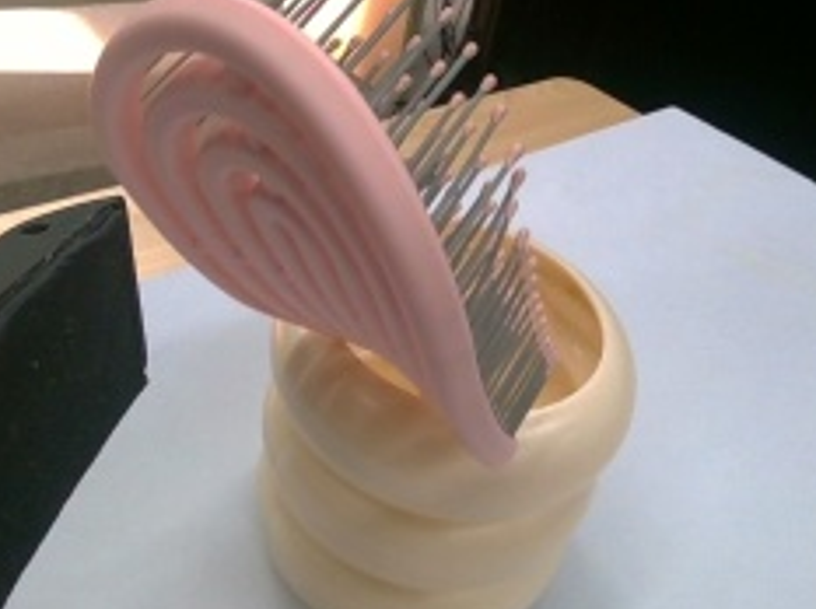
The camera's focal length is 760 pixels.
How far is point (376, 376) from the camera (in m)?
0.19
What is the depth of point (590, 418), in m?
0.19
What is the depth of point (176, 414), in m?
0.28
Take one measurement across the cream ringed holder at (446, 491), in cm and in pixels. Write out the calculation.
True size ≈ 10.0 cm
Opposite edges: (264, 437), (625, 437)
Apparent size = 625 − 264 = 361 px
